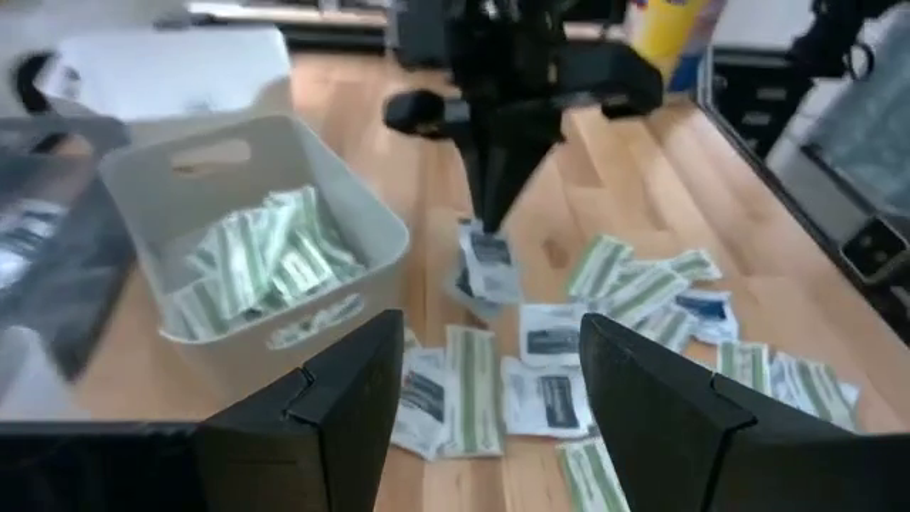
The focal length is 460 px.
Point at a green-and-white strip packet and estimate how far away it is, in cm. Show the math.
Position in the image: (472, 361)
Endpoints: (447, 391), (498, 391)
Apparent size = 498 - 447 = 51 px
Physical size ~ 3.2 cm
Distance = focal length * physical size / apparent size = 460 * 3.2 / 51 = 28.9 cm
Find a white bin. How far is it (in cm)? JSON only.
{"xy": [172, 201], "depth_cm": 35.1}
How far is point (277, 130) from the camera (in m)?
0.365
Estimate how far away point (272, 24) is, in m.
0.680
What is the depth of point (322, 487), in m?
0.056
